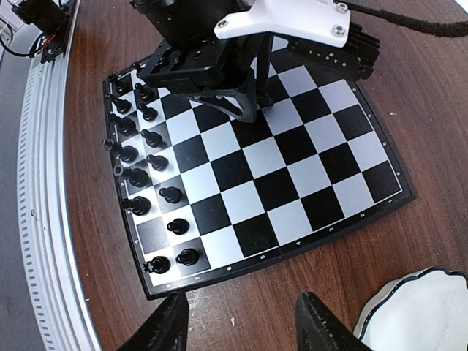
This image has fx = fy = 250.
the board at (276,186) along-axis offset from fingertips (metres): 0.134
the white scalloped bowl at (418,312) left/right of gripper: right
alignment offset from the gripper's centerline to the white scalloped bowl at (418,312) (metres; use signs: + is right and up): 0.168, -0.098
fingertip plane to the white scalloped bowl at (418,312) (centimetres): 3.6
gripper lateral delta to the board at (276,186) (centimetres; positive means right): 3.2
